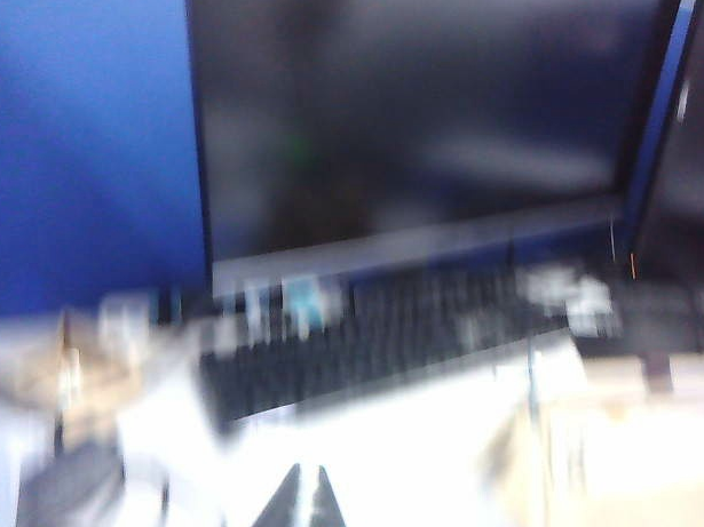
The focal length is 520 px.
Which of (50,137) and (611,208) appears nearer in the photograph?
(50,137)

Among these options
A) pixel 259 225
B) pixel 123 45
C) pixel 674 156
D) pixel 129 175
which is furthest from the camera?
pixel 674 156

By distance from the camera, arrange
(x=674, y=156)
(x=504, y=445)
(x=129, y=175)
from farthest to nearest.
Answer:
(x=674, y=156)
(x=129, y=175)
(x=504, y=445)

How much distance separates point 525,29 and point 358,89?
0.19 m

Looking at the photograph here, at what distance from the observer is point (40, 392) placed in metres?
0.48

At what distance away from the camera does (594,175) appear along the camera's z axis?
0.67 metres

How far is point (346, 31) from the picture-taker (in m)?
0.45

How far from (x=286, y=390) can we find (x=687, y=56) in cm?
60.1

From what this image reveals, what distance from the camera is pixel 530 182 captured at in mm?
624

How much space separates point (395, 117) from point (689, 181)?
1.461ft

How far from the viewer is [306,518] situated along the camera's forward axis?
82 mm

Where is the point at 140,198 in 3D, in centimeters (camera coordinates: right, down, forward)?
(-25.3, -7.8, 62.6)

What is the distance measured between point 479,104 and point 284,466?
15.86 inches

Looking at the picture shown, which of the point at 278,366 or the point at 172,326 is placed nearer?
the point at 278,366

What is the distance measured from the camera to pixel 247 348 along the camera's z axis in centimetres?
55.0

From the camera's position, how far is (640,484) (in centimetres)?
40.6

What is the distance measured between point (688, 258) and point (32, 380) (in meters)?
0.83

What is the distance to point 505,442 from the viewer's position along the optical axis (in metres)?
0.39

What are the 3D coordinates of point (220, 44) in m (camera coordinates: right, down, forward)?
(-0.103, -0.173, 0.412)

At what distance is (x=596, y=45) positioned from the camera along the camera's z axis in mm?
575

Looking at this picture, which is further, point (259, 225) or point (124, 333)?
point (124, 333)

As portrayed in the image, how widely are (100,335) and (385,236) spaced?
32.5 centimetres

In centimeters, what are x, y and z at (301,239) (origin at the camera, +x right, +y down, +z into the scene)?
(-5.0, -2.4, 51.5)
